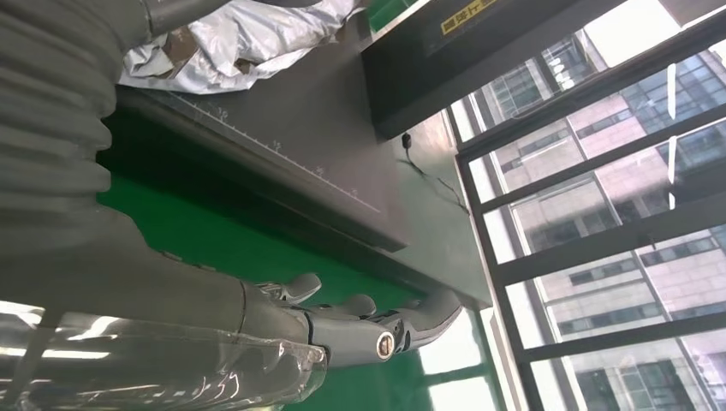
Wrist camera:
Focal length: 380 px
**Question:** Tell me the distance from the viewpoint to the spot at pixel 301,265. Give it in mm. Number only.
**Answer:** 461

